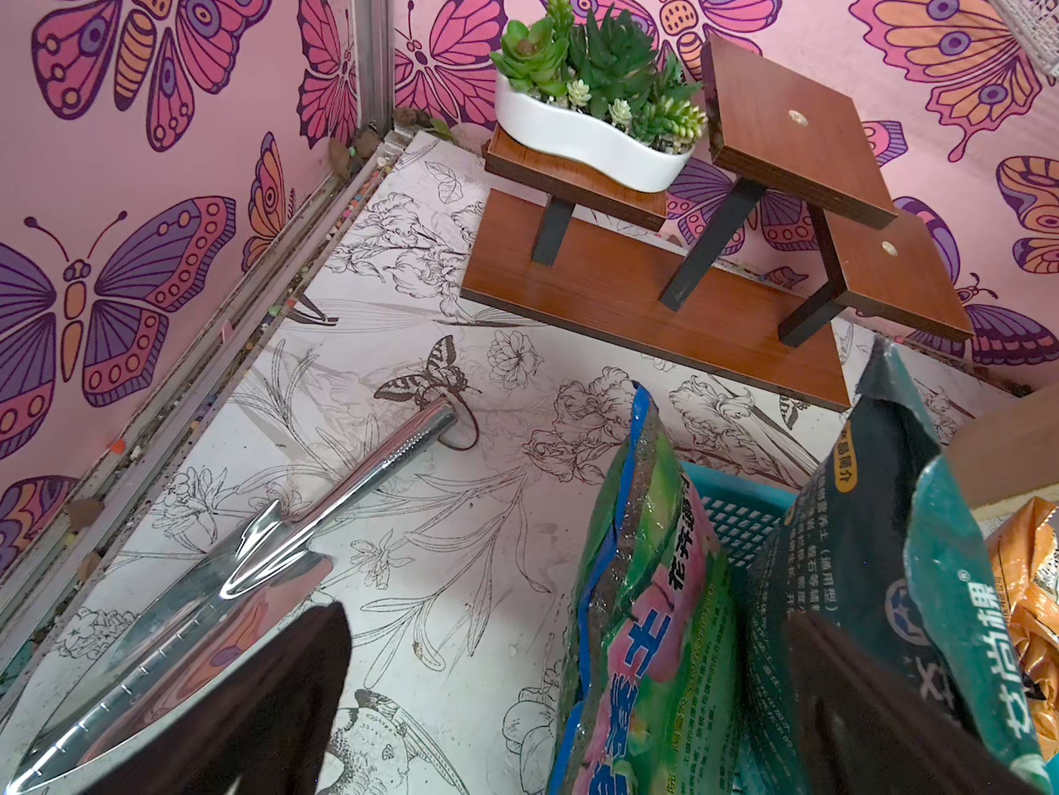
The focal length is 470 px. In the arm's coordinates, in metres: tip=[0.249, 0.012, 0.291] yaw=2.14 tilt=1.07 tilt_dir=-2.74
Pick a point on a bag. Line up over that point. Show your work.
Bag: pixel (647, 710)
Spot straight below the gripper: (450, 679)
Offset right in the image ≈ 0.077 m
Offset up in the image ≈ -0.015 m
Image right, in the arm's axes = (cos(yaw), sin(yaw)) = (cos(2.14), sin(2.14)) = (-0.539, 0.842)
Image up, in the arm's axes = (-sin(yaw), cos(yaw)) = (-0.842, -0.539)
Move = offset right × image right + offset up × image up = 0.077 × (-0.539, 0.842) + (-0.015) × (-0.842, -0.539) = (-0.029, 0.073) m
Goal = tip + move = (0.249, 0.012) + (-0.029, 0.073) = (0.220, 0.085) m
Length of the move = √((-0.029)² + 0.073²) = 0.079 m
Lined up before moving (within 0.02 m)? 0.079 ≥ 0.02, so no
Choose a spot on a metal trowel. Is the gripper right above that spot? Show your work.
Metal trowel: pixel (260, 571)
Spot straight below the gripper: (450, 679)
Offset right in the image ≈ -0.131 m
Offset up in the image ≈ 0.055 m
Image right, in the arm's axes = (cos(yaw), sin(yaw)) = (cos(2.14), sin(2.14)) = (-0.539, 0.842)
Image up, in the arm's axes = (-sin(yaw), cos(yaw)) = (-0.842, -0.539)
Move = offset right × image right + offset up × image up = -0.131 × (-0.539, 0.842) + 0.055 × (-0.842, -0.539) = (0.024, -0.140) m
Goal = tip + move = (0.249, 0.012) + (0.024, -0.140) = (0.273, -0.128) m
Length of the move = √(0.024² + (-0.140)²) = 0.142 m
Lined up (within 0.02 m)? 0.142 ≥ 0.02, so no
